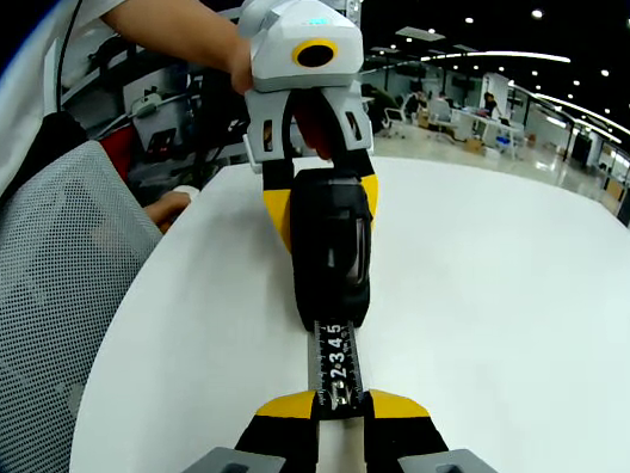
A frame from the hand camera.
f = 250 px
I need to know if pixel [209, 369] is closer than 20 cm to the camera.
yes
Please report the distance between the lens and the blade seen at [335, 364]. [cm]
I'd say 11.6 cm.
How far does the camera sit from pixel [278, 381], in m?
0.131 m, roughly.
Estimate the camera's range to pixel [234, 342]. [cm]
It's about 15.6 cm away.
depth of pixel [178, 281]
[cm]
The depth is 21.0 cm.
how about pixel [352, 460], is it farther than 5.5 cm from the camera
yes
